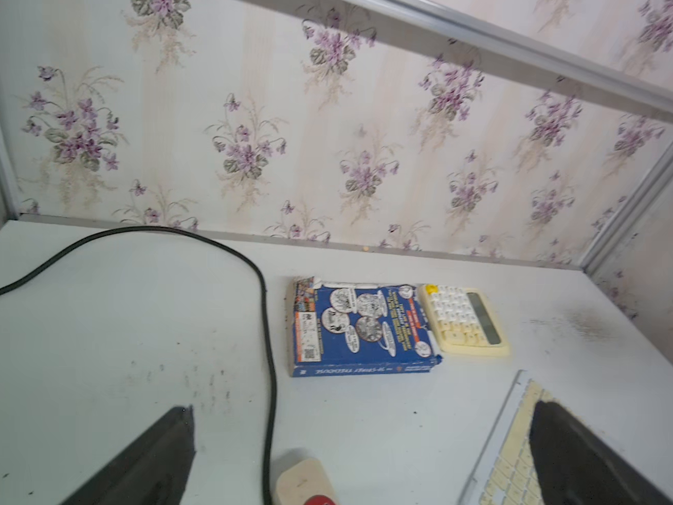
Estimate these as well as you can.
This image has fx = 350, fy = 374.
Please tell me the depth of the beige power strip @ column 310, row 498 as seen from the camera. Give it in centimetres. Digits only.

32

Can you measure the beige power strip @ column 310, row 498 to the spot at pixel column 43, row 354 (centimetres)? Digits only.

31

Measure the spot at pixel column 481, row 269 to the spot at pixel column 454, row 454, straight line. Give it in centimetres. Digits only.

39

Which would the camera see as farther away: the spot at pixel column 385, row 391 or the spot at pixel column 266, row 77?

spot at pixel column 266, row 77

Between the spot at pixel column 481, row 269 and the spot at pixel column 43, row 354, which is further from where the shot was taken?

spot at pixel column 481, row 269

the spot at pixel column 454, row 454 vs the spot at pixel column 248, row 16, which is further away

spot at pixel column 248, row 16

